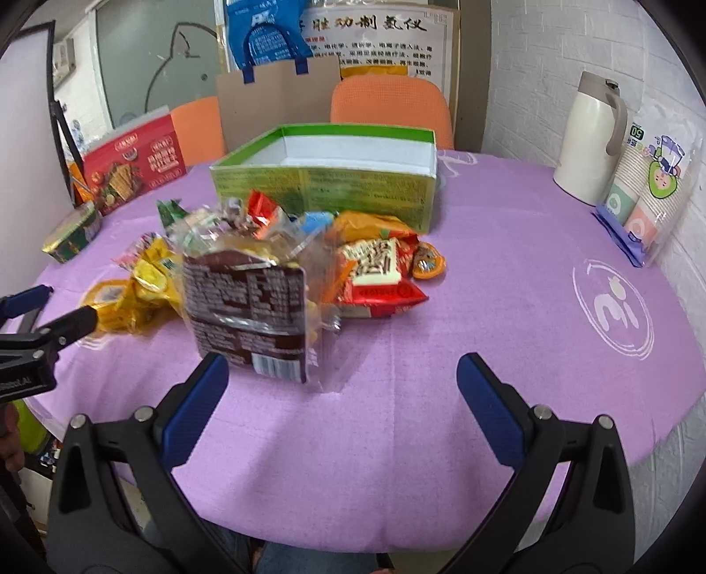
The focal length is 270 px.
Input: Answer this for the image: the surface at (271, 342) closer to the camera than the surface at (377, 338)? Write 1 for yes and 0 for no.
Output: 1
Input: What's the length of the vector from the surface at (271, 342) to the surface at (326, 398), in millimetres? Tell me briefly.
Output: Just about 57 mm.
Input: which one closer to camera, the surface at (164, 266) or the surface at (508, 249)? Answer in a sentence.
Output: The nearer one is the surface at (164, 266).
